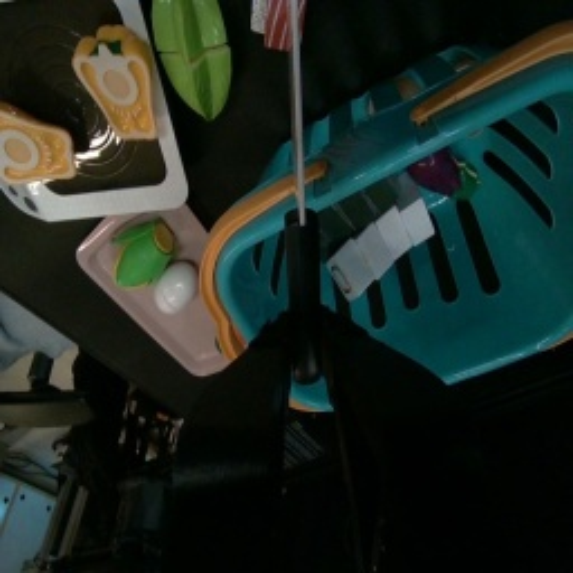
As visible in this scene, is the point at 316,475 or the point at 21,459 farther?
the point at 21,459

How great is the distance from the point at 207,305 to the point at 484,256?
24.6 cm

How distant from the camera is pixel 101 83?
0.239m

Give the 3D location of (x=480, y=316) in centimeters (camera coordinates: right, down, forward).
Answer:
(16.6, 1.9, 30.0)

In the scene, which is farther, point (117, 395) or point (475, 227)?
point (117, 395)

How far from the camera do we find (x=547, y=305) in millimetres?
269

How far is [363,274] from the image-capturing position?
0.333 meters

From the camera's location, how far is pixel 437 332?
31.4 cm

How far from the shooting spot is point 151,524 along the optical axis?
0.716 meters

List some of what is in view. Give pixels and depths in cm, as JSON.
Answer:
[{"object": "teal basket", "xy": [426, 247], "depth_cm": 34.3}]

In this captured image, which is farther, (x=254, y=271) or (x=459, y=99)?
(x=254, y=271)

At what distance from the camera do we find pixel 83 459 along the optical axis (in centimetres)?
160.2

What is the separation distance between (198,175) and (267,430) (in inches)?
11.91

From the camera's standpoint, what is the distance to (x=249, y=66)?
287 mm

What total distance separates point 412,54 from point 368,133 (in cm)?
12.7

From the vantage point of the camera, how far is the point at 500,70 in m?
0.165

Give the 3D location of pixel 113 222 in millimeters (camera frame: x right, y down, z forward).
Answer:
(-182, -51, 367)

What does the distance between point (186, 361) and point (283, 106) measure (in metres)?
0.319
